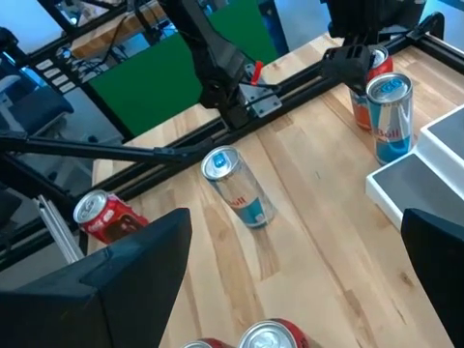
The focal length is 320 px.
Question: To approach the red can @ x=105, y=217 from the side facing the lowest dark-topped can @ x=273, y=333, do I come in from the left or right, in the camera view?
Answer: right

Question: If the camera may only move in a straight line, which of the lowest dark-topped can @ x=273, y=333 or the red can @ x=105, y=217 is the longer trip to bump?
Answer: the red can

Question: If you scanned the image starting at its right edge, which would you reach last, the lowest dark-topped can @ x=273, y=333 or the red can @ x=105, y=217?
Answer: the red can

